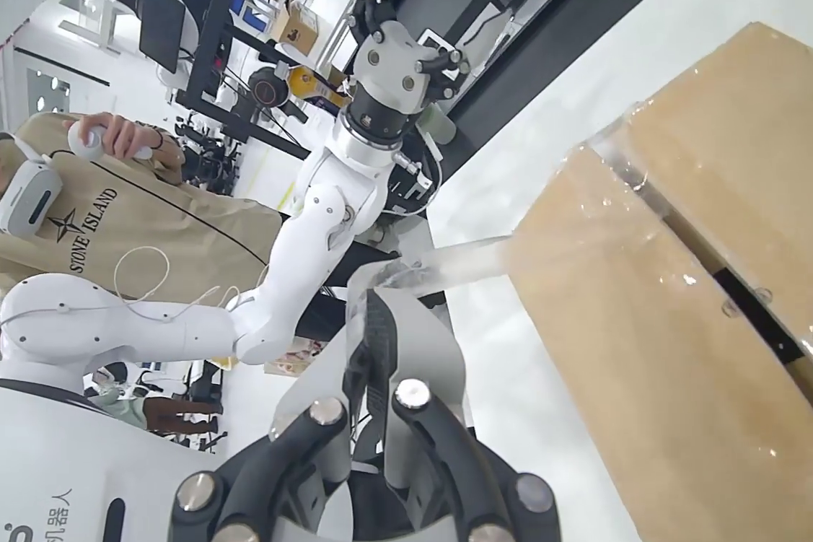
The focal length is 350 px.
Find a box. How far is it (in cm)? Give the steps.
Pixel: (296, 23)
Edges: (277, 16), (317, 35)
Span in the image = √((317 - 277)² + (35 - 16)²) = 44 px
True span ≈ 21.4 cm
Distance from the camera = focal length · true span / span in the image = 350 · 21.4 / 44 = 170.2 cm
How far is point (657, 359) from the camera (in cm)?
21.7
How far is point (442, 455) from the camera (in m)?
0.069
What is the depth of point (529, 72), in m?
0.880
